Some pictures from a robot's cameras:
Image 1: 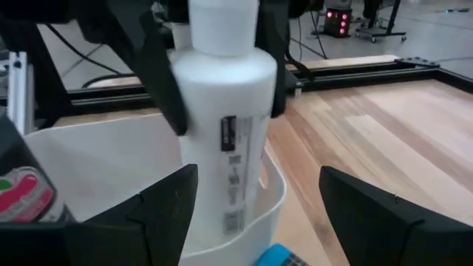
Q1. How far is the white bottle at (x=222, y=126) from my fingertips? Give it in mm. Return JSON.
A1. {"result_mm": 28}

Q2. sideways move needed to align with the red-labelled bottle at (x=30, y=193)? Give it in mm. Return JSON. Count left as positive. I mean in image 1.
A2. {"left_mm": 116}

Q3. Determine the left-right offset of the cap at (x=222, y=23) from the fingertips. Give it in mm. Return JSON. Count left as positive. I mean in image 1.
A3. {"left_mm": 16}

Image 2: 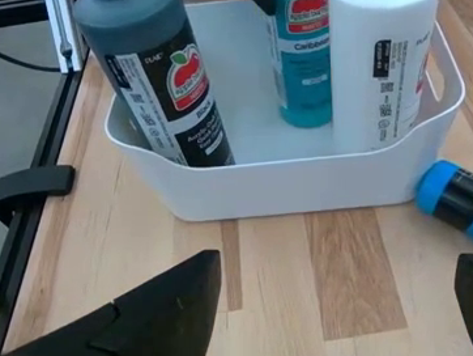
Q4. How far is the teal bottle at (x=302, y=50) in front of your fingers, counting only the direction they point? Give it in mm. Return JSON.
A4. {"result_mm": 185}

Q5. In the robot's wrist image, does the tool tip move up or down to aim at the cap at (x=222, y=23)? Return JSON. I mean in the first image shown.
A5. {"result": "up"}

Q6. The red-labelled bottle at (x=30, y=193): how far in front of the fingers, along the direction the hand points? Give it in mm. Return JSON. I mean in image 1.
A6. {"result_mm": 7}

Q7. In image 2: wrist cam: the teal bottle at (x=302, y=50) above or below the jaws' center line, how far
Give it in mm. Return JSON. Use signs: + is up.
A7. {"up_mm": 47}

